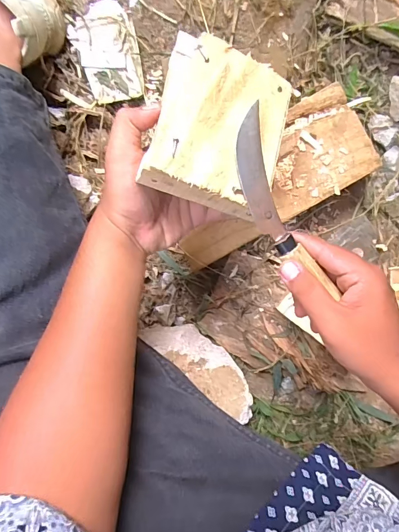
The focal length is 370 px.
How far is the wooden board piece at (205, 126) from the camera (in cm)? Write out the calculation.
Edge pixels: (239, 51), (197, 203)
True size ≈ 13.4 cm
Size in the image = √((239 − 197)² + (203 − 51)²) = 158 px
Depth = focal length × true size / size in the image = 370 × 13.4 / 158 = 31.4 cm
